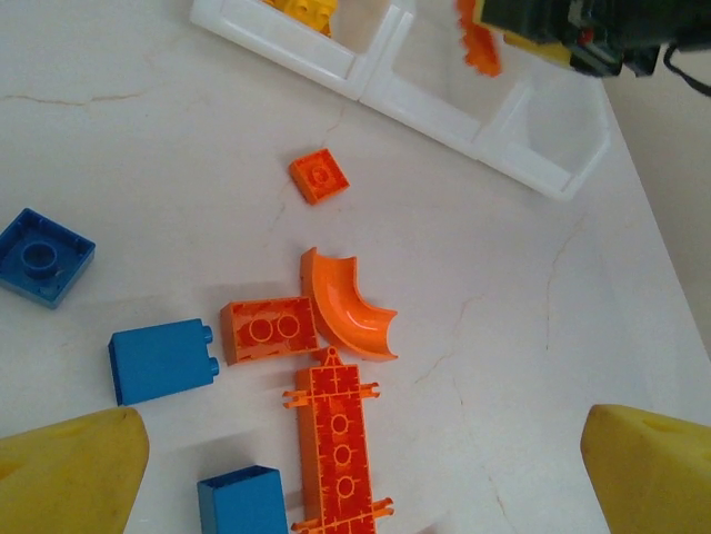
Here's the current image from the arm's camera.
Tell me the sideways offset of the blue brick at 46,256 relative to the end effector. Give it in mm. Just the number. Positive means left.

142

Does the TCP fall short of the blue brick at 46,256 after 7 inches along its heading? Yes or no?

no

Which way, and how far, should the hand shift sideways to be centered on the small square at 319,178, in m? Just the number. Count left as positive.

0.029

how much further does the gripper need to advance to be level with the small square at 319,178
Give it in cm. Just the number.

23.0

